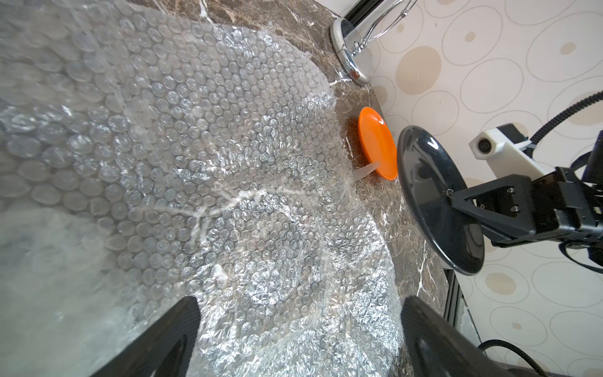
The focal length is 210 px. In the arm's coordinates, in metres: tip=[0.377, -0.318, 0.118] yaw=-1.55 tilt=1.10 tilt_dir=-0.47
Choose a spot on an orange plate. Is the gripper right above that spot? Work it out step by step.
Orange plate: pixel (378, 144)
Spot straight below the gripper: (209, 301)
Offset right in the image ≈ 0.303 m
Offset up in the image ≈ 0.274 m
Image right, in the arm's axes = (cos(yaw), sin(yaw)) = (cos(-1.55), sin(-1.55)) = (0.021, -1.000)
Image up, in the arm's axes = (-sin(yaw), cos(yaw)) = (1.000, 0.021)
Move = offset right * image right + offset up * image up = 0.303 * (0.021, -1.000) + 0.274 * (1.000, 0.021) = (0.280, -0.297) m
Target = tip + move = (0.377, -0.318) + (0.280, -0.297) = (0.657, -0.615) m
Length of the move = sqrt(0.280^2 + (-0.297)^2) = 0.408 m
Lined up (within 0.02 m)? 0.408 >= 0.02, so no
